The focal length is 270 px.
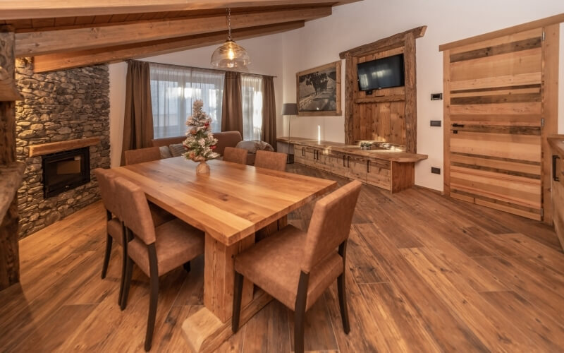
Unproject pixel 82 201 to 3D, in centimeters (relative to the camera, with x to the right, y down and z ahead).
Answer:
(-287, 36, 395)

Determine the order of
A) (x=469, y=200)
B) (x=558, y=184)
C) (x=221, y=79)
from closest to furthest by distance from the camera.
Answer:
(x=558, y=184) → (x=469, y=200) → (x=221, y=79)

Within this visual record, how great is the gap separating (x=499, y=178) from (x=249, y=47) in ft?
19.5

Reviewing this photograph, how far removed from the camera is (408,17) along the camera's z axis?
4.45 m

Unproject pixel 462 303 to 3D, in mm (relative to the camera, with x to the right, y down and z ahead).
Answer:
(1181, 834, 1797)

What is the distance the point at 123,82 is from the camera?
4.88 meters

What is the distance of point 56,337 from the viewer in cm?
157

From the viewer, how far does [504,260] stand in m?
2.32

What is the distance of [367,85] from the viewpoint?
17.7 feet

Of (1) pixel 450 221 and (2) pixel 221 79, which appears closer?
(1) pixel 450 221

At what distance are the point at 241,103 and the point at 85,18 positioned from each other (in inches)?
169

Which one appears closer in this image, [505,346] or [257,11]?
[505,346]

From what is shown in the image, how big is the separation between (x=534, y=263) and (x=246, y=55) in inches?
131

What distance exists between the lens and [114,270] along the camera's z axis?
2.26 meters

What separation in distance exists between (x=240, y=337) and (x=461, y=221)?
2880 mm

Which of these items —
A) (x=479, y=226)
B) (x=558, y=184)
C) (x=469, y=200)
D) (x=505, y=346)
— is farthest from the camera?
(x=469, y=200)

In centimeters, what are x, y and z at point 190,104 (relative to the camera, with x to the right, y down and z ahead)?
(-197, -156, 593)

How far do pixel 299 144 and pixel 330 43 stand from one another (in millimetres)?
2363

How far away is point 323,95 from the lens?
21.3 ft

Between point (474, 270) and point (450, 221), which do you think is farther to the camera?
point (450, 221)

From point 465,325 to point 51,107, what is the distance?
4662 millimetres

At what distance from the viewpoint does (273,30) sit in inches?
239

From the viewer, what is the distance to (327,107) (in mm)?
6453
